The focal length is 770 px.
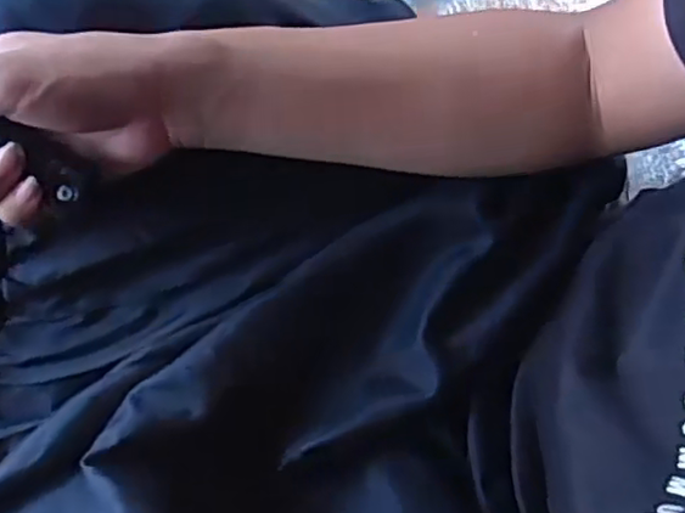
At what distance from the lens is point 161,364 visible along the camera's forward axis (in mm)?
416

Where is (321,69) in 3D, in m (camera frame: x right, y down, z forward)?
(-0.010, -0.093, 0.372)

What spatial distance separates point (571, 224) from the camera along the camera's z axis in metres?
0.426

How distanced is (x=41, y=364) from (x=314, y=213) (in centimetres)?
17.1

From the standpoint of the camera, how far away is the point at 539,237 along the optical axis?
42.0 centimetres

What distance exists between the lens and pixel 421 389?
403 millimetres

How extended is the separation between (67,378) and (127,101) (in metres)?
0.174

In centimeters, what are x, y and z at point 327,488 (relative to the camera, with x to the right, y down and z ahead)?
(-0.8, 12.2, 43.6)

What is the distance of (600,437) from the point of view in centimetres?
33.5

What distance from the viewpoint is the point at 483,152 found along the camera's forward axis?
413mm

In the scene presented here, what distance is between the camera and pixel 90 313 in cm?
42.6

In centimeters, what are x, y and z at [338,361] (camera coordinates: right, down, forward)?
(-0.2, 5.8, 45.4)

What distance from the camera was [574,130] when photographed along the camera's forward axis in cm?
41.9

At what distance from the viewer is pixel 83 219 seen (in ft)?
1.308
